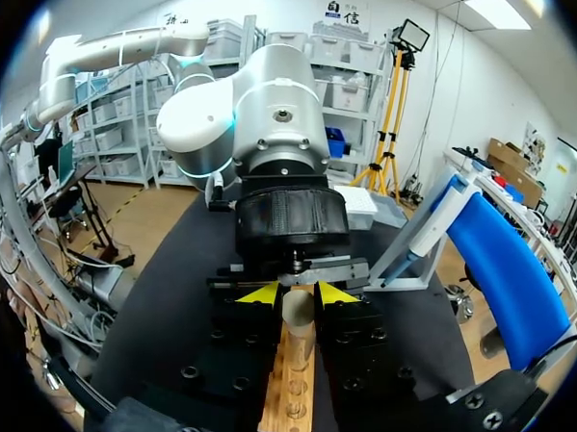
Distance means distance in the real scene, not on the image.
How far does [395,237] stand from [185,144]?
20.95 inches

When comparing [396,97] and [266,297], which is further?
[396,97]

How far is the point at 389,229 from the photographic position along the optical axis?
53.2 cm

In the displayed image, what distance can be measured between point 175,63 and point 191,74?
5.38 inches

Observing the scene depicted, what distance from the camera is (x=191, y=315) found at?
1.001 feet

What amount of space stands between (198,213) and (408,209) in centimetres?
229.3

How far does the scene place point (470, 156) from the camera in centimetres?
140.5

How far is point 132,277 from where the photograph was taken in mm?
1121

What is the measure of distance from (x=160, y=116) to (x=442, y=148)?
289.0 cm

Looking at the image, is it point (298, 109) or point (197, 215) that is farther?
point (197, 215)

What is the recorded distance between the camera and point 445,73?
4.622 ft

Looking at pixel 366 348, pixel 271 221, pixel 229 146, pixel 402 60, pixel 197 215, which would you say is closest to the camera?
pixel 366 348

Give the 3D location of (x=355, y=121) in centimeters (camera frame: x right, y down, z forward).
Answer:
(73.3, -103.8, 197.7)

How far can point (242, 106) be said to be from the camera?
0.182 meters

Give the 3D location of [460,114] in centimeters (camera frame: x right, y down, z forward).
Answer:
(220.0, -130.4, 164.5)

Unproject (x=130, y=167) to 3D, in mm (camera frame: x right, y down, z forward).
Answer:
(-2221, -642, 2146)

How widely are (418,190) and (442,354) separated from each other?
8.580ft

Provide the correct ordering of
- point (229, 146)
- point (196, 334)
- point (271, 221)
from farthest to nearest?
point (196, 334)
point (229, 146)
point (271, 221)

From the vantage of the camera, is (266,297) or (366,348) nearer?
(366,348)

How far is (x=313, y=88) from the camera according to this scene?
0.628 ft

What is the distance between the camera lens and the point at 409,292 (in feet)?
1.170

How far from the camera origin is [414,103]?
1728 millimetres

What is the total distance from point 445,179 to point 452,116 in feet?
8.662
